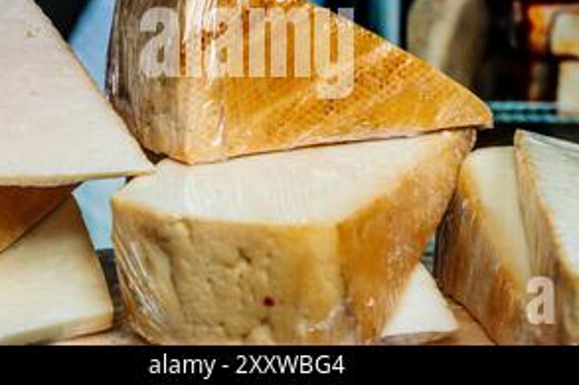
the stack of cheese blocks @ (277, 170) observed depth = 67.7 cm
